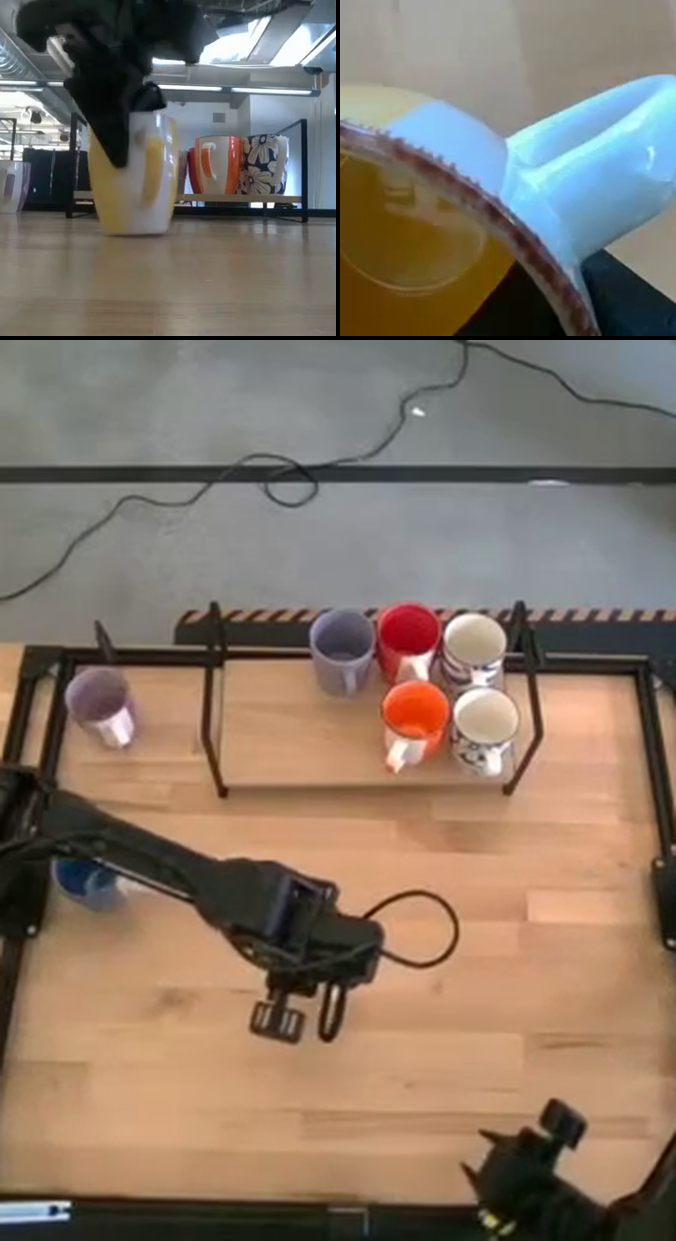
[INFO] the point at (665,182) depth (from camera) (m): 0.096
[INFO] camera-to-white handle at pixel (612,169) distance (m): 0.094
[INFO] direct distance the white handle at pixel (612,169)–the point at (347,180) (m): 0.083
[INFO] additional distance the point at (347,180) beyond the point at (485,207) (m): 0.080
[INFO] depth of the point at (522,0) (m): 0.155
